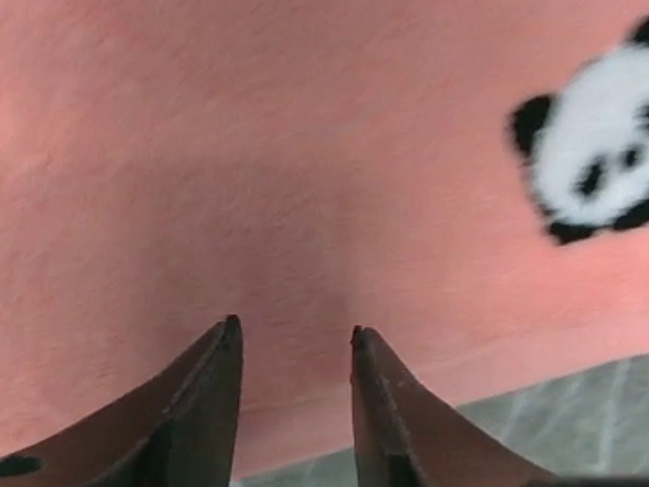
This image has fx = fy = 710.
- So how much further back is the spot at pixel (272, 399) than the spot at pixel (205, 256), then?
(A) 49 millimetres
(B) 104 millimetres
(C) 220 millimetres
(D) 23 millimetres
- (D) 23 millimetres
- So how much further back is the spot at pixel (491, 380) than the spot at pixel (245, 401), then?
(A) 14 millimetres
(B) 38 millimetres
(C) 62 millimetres
(D) 23 millimetres
- (B) 38 millimetres
- So how much further back is the spot at pixel (335, 394) than the spot at pixel (15, 157), then?
(A) 55 millimetres
(B) 36 millimetres
(C) 85 millimetres
(D) 132 millimetres
- (A) 55 millimetres
- The spot at pixel (304, 473) — depth?
(A) 138 millimetres
(B) 196 millimetres
- (B) 196 millimetres
